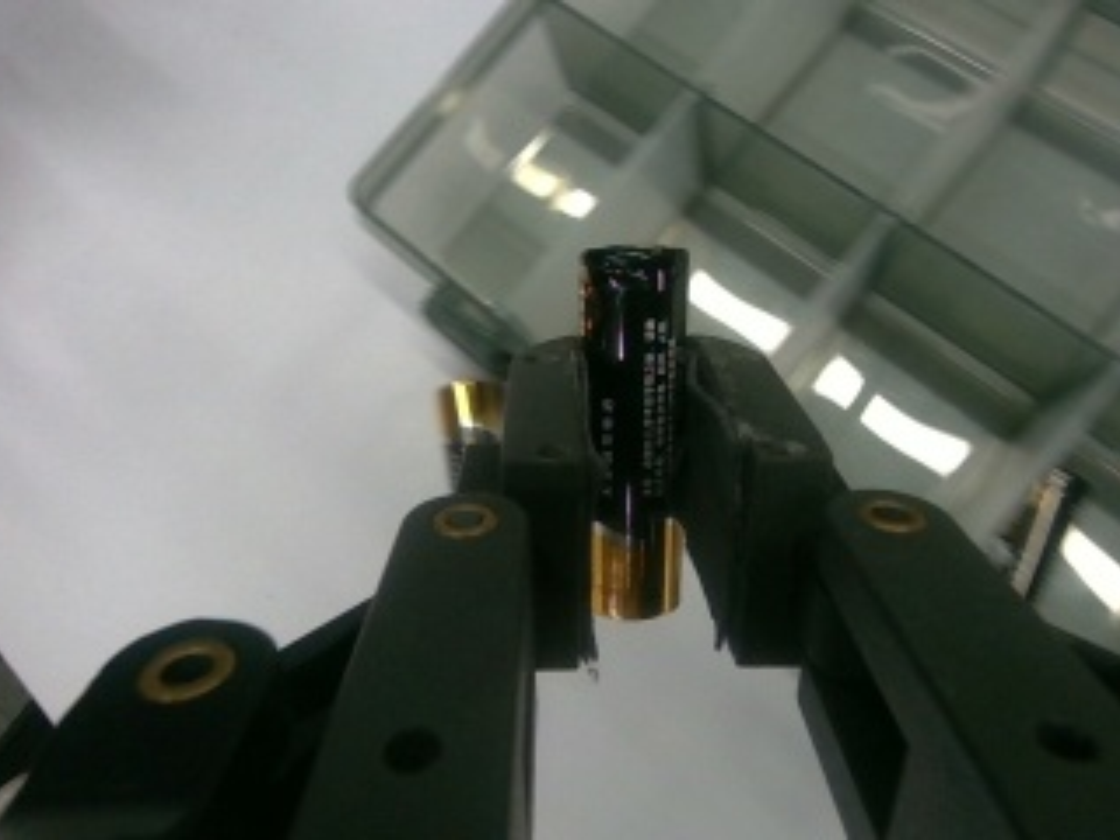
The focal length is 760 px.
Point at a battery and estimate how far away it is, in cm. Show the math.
Position in the image: (631, 274)
Opposite edges: (635, 250), (635, 617)
Size in the image = 617 - 250 = 367 px
Physical size ≈ 4.9 cm
Distance = focal length · physical size / size in the image = 760 · 4.9 / 367 = 10.1 cm
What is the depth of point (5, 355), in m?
0.237
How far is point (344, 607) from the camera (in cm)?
19.5
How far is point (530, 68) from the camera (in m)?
0.188
